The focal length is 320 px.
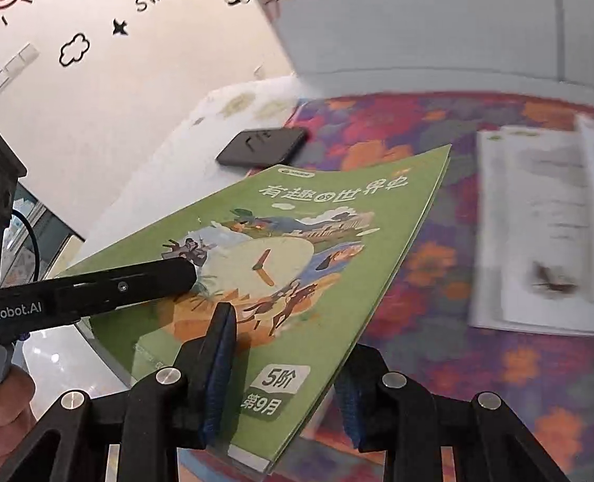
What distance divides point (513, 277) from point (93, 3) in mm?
1746

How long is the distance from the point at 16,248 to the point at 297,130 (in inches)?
58.59

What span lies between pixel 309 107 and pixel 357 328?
429 mm

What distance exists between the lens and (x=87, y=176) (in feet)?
4.07

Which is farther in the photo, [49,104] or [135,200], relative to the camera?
[49,104]

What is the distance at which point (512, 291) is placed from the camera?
0.683 ft

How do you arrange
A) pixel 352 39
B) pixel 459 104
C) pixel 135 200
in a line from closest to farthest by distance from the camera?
pixel 459 104 → pixel 352 39 → pixel 135 200

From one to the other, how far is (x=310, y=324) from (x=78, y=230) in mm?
1568

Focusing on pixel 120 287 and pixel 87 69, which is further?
pixel 87 69

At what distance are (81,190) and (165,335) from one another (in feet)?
4.80

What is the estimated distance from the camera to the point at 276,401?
8.9cm

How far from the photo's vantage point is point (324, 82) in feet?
1.73

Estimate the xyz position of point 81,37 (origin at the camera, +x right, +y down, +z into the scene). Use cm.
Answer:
(-95.4, -91.7, 99.5)

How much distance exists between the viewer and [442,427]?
6.6 cm

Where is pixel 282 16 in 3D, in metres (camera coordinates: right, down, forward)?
(-0.020, -0.395, 0.471)

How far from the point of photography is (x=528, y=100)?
0.32 metres

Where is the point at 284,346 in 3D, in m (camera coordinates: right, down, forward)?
(-0.004, 0.037, 0.110)

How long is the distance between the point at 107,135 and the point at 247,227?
1.43m

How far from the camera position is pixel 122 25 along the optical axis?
1.14m

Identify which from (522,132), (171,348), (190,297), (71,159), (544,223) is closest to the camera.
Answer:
(171,348)

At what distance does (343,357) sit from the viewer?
95mm

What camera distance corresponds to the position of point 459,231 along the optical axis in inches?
10.31

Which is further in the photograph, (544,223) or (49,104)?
(49,104)
